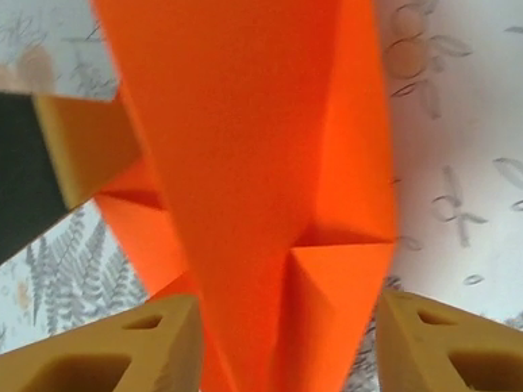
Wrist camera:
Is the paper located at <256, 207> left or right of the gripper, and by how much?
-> 0.4 inches left
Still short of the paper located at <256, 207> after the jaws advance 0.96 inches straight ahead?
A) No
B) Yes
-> B
